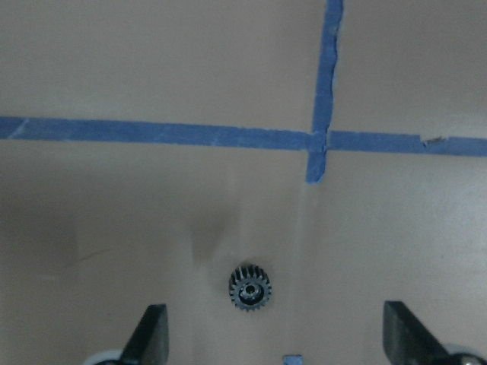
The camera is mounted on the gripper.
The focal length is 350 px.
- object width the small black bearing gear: 2.1 centimetres
